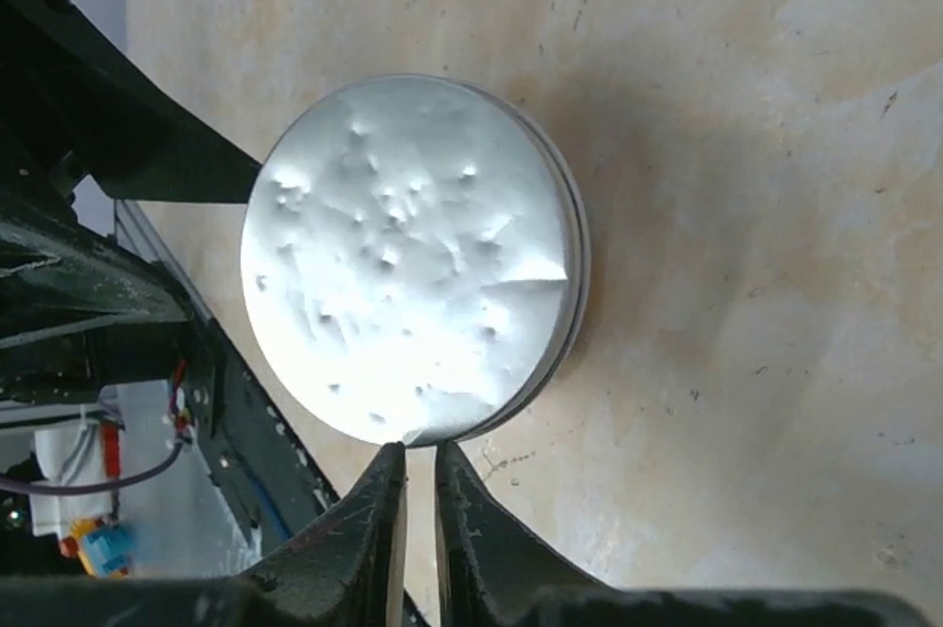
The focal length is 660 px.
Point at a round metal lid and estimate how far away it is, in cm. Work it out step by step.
Pixel: (409, 233)
Edges: (403, 440), (417, 76)
Span in the image = sqrt((417 - 403)^2 + (440 - 76)^2) = 364 px
Physical span: about 7.8 cm
Depth = focal length * physical span / span in the image = 660 * 7.8 / 364 = 14.1 cm
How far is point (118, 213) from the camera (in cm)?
71.1
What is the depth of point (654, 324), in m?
0.17
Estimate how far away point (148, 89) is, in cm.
19.5
